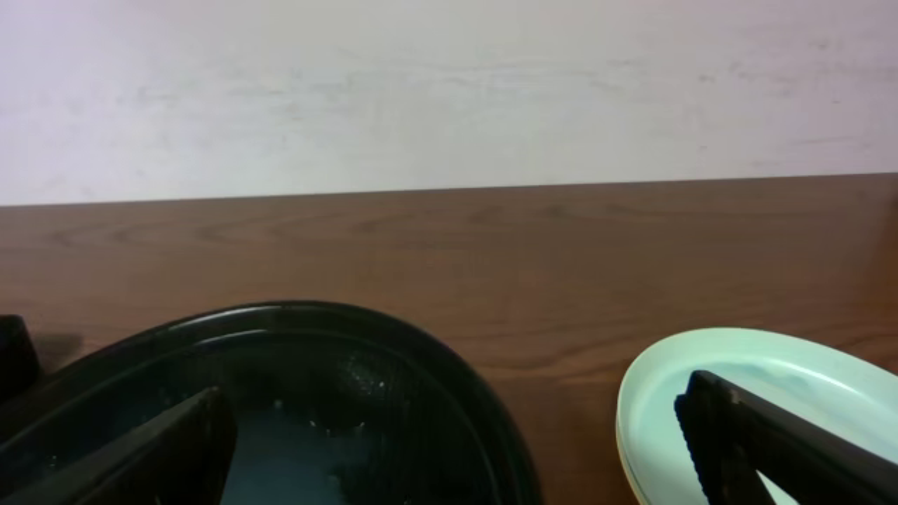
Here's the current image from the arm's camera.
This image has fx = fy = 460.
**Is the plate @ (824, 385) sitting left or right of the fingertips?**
right

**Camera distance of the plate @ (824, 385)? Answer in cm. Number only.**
28.6

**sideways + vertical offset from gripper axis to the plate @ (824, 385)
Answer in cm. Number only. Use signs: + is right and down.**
[24.0, 12.5]

